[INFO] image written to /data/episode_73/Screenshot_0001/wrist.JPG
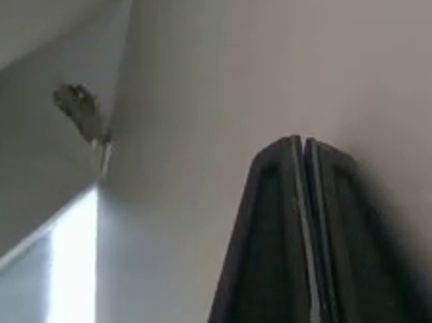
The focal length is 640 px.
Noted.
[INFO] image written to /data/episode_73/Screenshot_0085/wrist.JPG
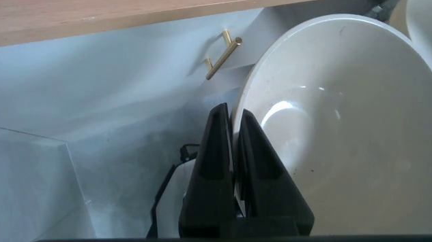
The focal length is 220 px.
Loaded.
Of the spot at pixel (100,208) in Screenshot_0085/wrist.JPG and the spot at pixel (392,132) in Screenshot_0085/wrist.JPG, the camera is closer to the spot at pixel (392,132) in Screenshot_0085/wrist.JPG.
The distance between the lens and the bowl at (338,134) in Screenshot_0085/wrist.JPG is 18.9 cm.
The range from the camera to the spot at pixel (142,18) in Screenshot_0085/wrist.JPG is 17.7 cm.
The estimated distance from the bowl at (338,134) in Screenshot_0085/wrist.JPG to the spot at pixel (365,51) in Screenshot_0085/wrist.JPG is 7.0 cm.
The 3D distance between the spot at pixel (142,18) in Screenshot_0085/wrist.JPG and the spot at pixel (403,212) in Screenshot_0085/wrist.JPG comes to 24.2 cm.
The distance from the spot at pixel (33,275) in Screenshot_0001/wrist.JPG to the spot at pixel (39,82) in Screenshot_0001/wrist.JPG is 24.2 cm.
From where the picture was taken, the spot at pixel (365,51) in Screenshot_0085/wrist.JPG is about 15.5 cm away.
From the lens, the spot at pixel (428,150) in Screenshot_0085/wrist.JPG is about 15.5 cm away.
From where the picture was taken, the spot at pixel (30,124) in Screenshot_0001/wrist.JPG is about 72.2 cm away.
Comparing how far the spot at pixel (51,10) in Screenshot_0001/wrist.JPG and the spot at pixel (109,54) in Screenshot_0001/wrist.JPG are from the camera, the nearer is the spot at pixel (51,10) in Screenshot_0001/wrist.JPG.
